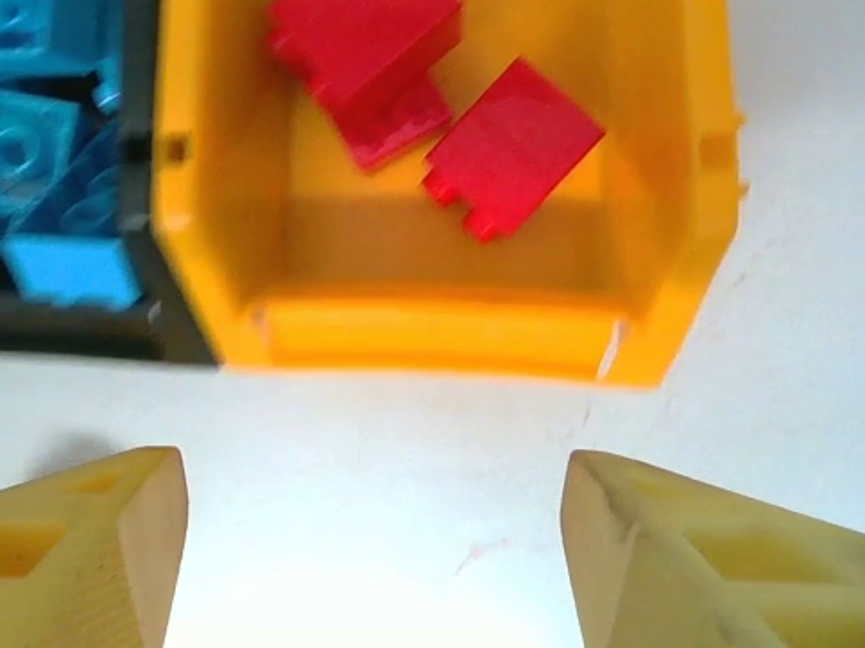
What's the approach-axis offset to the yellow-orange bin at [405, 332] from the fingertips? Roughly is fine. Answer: 8 centimeters
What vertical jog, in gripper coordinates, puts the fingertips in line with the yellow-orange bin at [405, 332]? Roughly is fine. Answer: down: 3 centimeters
